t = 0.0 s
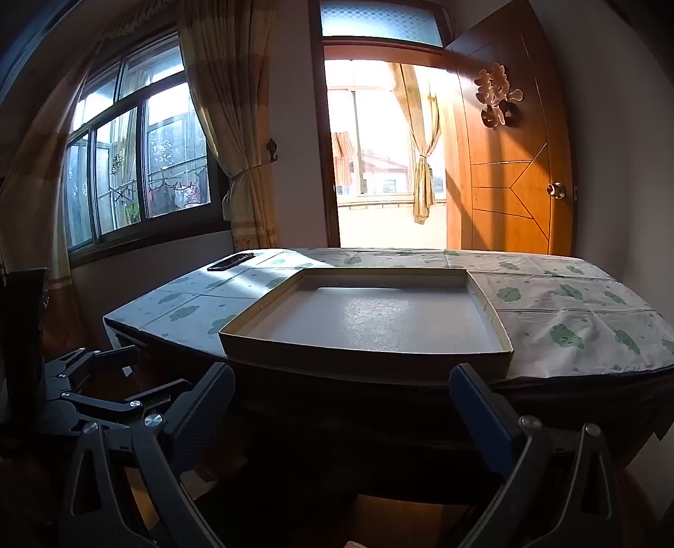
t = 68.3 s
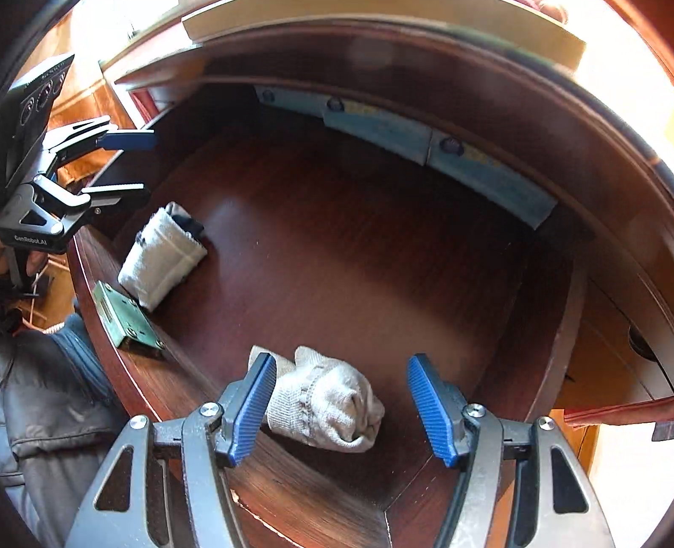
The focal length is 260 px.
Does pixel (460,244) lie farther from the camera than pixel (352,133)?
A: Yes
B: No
B
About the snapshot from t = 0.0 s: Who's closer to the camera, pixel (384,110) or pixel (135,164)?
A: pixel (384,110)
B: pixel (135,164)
B
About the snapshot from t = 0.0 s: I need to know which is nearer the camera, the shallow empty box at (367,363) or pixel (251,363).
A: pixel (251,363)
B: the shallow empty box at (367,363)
B
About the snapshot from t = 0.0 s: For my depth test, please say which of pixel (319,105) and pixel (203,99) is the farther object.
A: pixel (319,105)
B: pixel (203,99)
A
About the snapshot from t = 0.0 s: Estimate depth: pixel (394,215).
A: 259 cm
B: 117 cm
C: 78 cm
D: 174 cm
A
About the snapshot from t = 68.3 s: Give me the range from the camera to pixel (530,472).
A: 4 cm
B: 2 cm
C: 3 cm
A
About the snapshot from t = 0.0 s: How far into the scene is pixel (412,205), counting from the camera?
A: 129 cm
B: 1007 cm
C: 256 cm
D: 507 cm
C
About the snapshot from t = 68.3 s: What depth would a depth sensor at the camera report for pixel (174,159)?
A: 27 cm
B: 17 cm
A
